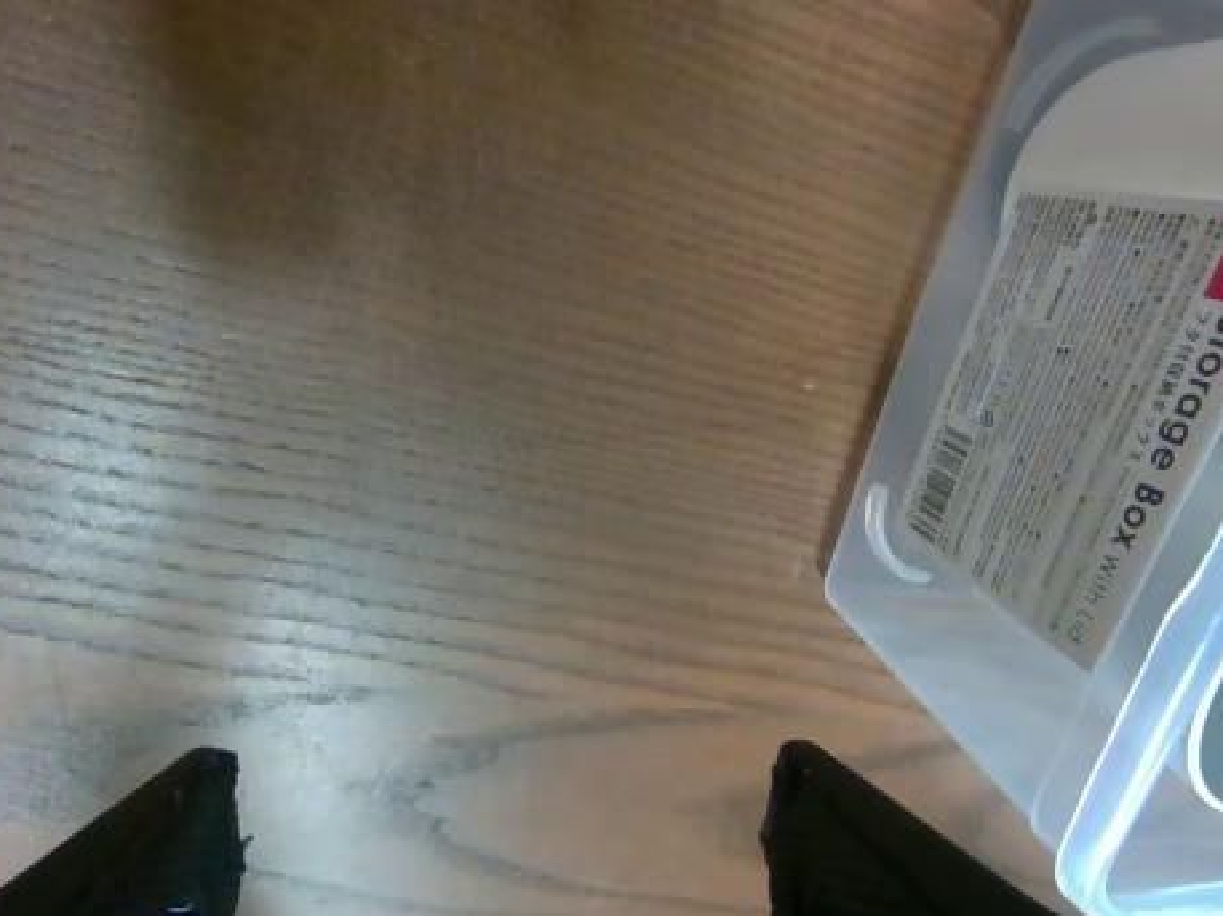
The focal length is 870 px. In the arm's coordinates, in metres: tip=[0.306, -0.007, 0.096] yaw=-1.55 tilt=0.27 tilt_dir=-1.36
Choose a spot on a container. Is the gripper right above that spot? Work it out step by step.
Container: pixel (1109, 399)
Going straight down, the gripper lands at: (362, 449)
Gap right in the image ≈ 0.116 m
Gap up in the image ≈ 0.027 m
Image right, in the arm's axes = (cos(yaw), sin(yaw)) = (cos(-1.55), sin(-1.55)) = (0.021, -1.000)
Image up, in the arm's axes = (-sin(yaw), cos(yaw)) = (1.000, 0.021)
Move = gap right * image right + gap up * image up = 0.116 * (0.021, -1.000) + 0.027 * (1.000, 0.021) = (0.029, -0.115) m
Target = tip + move = (0.306, -0.007) + (0.029, -0.115) = (0.335, -0.122) m
Length of the move = sqrt(0.029^2 + (-0.115)^2) = 0.119 m
Lined up (within 0.02 m)? 0.119 >= 0.02, so no
